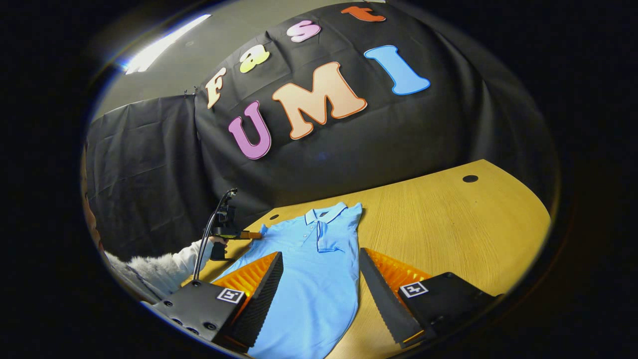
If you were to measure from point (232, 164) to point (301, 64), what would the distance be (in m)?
0.727

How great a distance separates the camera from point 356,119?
1.811 ft

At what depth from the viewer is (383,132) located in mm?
531

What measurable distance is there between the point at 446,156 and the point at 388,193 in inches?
11.82

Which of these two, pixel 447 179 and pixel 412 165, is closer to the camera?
pixel 447 179

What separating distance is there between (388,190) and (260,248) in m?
0.493

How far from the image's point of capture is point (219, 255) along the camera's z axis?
0.347 meters

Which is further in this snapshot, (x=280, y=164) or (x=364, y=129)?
(x=280, y=164)

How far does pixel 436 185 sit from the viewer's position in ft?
1.364

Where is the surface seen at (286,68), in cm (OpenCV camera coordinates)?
(-15.9, -62.3, 55.6)

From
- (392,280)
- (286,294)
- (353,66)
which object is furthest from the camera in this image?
(353,66)

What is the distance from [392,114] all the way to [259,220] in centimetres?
79.5

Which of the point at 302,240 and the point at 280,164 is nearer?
the point at 302,240

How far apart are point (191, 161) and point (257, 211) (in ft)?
2.014

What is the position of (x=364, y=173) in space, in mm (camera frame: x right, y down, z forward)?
(178, -49, 623)

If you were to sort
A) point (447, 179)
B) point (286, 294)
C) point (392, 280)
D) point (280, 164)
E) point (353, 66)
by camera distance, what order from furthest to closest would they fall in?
point (280, 164)
point (353, 66)
point (447, 179)
point (286, 294)
point (392, 280)

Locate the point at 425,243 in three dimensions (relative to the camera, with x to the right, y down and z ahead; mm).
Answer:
(200, 126, 233)

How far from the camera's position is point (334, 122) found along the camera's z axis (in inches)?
23.05

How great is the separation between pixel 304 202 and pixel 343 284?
58.6 cm

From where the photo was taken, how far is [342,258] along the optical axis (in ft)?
0.978

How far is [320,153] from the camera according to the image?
656mm

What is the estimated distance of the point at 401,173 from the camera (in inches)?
22.26

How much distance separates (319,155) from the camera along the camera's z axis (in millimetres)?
661
